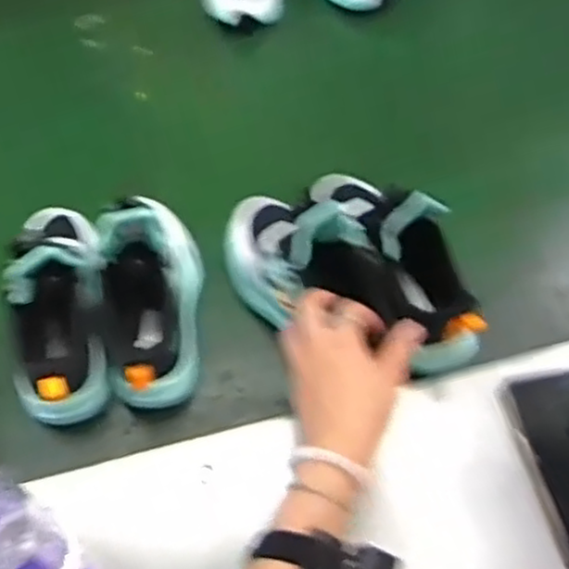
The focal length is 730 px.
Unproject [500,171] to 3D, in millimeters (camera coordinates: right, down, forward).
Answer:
(255, -133, 899)

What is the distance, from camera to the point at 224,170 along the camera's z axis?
1.049 meters

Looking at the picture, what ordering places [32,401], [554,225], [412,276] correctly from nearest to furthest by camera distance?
[32,401]
[412,276]
[554,225]

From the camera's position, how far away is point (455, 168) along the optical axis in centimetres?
92.2

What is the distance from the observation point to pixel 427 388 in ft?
2.294

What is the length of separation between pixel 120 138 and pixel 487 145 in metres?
0.502

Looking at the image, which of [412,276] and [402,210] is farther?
[412,276]

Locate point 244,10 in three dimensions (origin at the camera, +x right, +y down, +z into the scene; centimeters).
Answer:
(-5.1, -33.3, 90.4)

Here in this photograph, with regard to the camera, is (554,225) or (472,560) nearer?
(472,560)

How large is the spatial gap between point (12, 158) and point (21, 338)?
0.473m

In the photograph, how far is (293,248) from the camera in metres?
0.615

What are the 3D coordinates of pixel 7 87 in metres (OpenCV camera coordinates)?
(-0.393, -0.280, 1.018)

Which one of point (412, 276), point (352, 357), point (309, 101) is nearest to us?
point (352, 357)

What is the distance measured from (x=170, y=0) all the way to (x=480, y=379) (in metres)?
0.685

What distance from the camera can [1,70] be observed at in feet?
3.341

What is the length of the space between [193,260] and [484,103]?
0.431 metres

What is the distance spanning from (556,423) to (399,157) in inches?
17.12

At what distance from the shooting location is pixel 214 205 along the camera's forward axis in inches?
41.69

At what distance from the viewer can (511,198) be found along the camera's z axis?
0.886m

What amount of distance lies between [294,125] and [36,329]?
1.679ft

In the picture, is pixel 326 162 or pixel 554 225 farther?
pixel 326 162

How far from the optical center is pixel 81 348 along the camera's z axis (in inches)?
25.15

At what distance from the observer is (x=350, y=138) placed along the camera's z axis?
0.988 m
